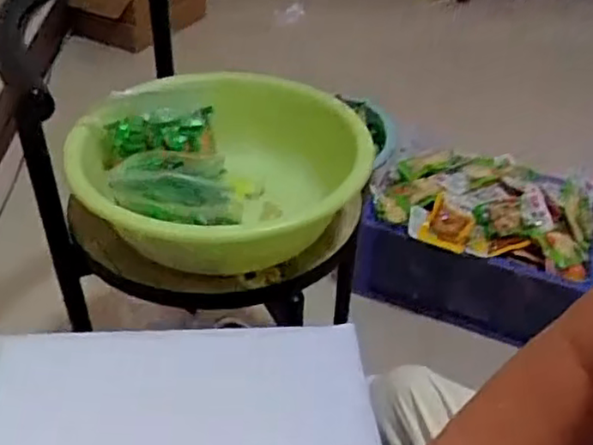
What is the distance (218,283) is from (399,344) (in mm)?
572

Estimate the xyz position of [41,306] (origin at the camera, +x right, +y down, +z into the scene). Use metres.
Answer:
(-0.500, 0.164, 1.337)

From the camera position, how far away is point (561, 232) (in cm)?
117.4

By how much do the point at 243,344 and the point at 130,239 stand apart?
196 millimetres

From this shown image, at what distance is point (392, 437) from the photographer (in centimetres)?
63.0

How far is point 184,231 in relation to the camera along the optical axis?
2.168ft

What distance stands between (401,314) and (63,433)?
2.715 ft

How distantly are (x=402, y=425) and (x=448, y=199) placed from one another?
2.117 feet

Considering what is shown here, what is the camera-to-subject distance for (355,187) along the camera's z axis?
73.4 cm

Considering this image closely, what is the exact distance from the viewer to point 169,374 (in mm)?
578

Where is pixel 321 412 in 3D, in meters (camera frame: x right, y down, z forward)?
(0.021, 0.159, 0.564)

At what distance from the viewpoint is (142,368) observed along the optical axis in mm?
580

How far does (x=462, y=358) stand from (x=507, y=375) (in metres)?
0.80

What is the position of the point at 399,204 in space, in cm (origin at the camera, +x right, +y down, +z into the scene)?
(18.7, -3.2, 122.5)

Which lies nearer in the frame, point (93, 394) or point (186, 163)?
point (93, 394)

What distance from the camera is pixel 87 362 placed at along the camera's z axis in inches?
22.78

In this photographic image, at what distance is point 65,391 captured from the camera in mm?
555

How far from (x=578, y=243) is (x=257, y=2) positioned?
1736 mm

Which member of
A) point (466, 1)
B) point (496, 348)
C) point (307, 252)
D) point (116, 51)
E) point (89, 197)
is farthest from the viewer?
point (466, 1)

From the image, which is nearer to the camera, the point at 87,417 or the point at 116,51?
the point at 87,417

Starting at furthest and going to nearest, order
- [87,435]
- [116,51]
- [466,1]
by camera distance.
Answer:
[466,1] → [116,51] → [87,435]

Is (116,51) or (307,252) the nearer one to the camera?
(307,252)

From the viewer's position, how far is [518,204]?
3.985 ft
